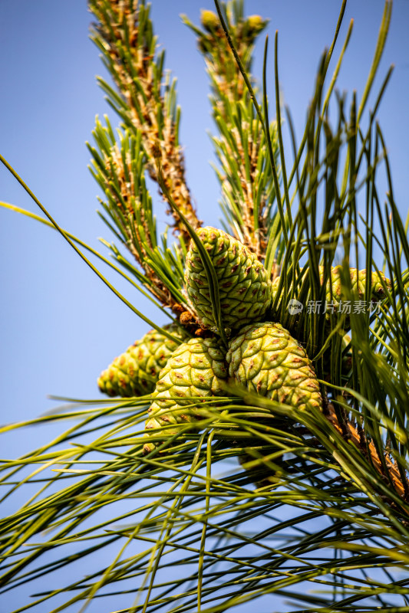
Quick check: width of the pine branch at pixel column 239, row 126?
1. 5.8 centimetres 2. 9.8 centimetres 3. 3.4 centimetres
3. 3.4 centimetres
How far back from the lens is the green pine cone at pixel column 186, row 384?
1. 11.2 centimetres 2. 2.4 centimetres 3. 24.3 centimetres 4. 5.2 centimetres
3. 24.3 centimetres
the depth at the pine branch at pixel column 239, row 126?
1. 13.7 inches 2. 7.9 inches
1. 13.7 inches
